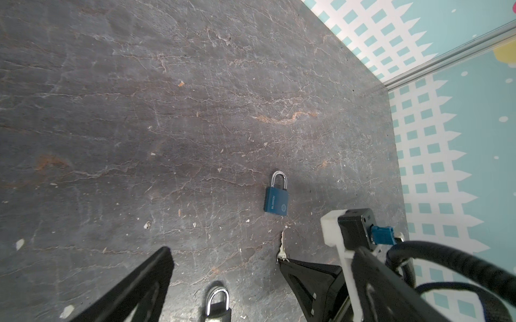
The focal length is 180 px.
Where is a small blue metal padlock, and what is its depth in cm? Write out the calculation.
Pixel: (276, 197)
Edge pixels: (275, 213), (280, 171)
Apparent size = √((280 - 275)² + (213 - 171)²) = 42 px
Physical size ≈ 6.7 cm
Distance = focal length · physical size / apparent size = 180 · 6.7 / 42 = 28.7 cm
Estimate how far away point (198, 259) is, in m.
0.202
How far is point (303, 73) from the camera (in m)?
0.389
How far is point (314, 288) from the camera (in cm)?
20.6
